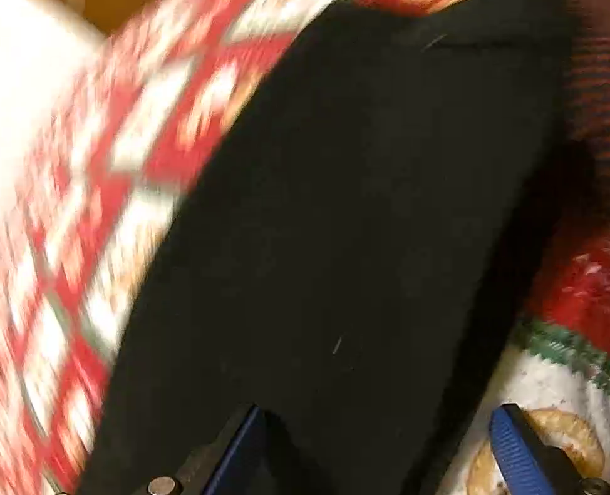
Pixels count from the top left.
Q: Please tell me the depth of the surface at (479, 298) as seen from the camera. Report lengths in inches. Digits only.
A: 4.1
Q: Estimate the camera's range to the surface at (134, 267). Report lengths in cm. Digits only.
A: 20.1
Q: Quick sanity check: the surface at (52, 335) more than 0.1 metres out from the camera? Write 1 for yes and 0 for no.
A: 1
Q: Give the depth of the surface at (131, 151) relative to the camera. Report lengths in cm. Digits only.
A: 27.3
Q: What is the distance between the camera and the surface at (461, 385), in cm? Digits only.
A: 10.1
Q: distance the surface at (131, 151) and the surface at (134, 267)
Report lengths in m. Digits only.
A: 0.119
